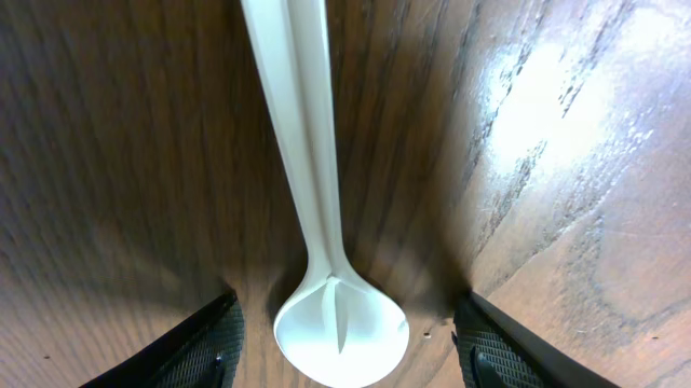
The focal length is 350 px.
Question: What's the camera's distance to the spoon? Round it.
Answer: 4 inches

